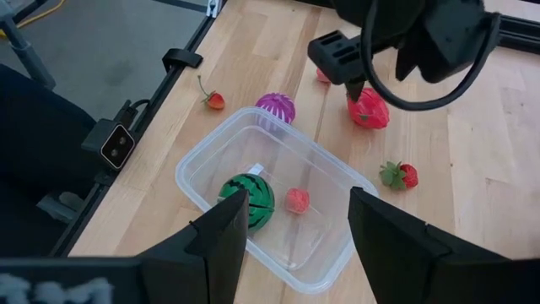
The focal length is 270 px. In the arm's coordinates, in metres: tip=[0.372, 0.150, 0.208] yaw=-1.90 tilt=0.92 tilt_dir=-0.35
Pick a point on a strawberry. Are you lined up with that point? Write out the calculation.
Strawberry: at (401, 176)
Spot straight below the gripper: (278, 262)
Error right in the image ≈ 0.156 m
Error up in the image ≈ 0.113 m
Image right, in the arm's axes = (cos(yaw), sin(yaw)) = (cos(-1.90), sin(-1.90)) = (-0.323, -0.946)
Image up, in the arm's axes = (-sin(yaw), cos(yaw)) = (0.946, -0.323)
Move = error right × image right + error up × image up = 0.156 × (-0.323, -0.946) + 0.113 × (0.946, -0.323) = (0.057, -0.184) m
Target = tip + move = (0.372, 0.150) + (0.057, -0.184) = (0.429, -0.034) m
Distance to move = √(0.057² + (-0.184)²) = 0.193 m
Lined up (within 0.02 m)? 0.193 ≥ 0.02, so no
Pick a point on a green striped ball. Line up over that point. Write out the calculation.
Green striped ball: at (260, 192)
Spot straight below the gripper: (278, 262)
Error right in the image ≈ -0.015 m
Error up in the image ≈ 0.070 m
Image right, in the arm's axes = (cos(yaw), sin(yaw)) = (cos(-1.90), sin(-1.90)) = (-0.323, -0.946)
Image up, in the arm's axes = (-sin(yaw), cos(yaw)) = (0.946, -0.323)
Move = error right × image right + error up × image up = -0.015 × (-0.323, -0.946) + 0.070 × (0.946, -0.323) = (0.071, -0.008) m
Target = tip + move = (0.372, 0.150) + (0.071, -0.008) = (0.443, 0.142) m
Distance to move = √(0.071² + (-0.008)²) = 0.071 m
Lined up already (within 0.02 m)? 0.071 ≥ 0.02, so no
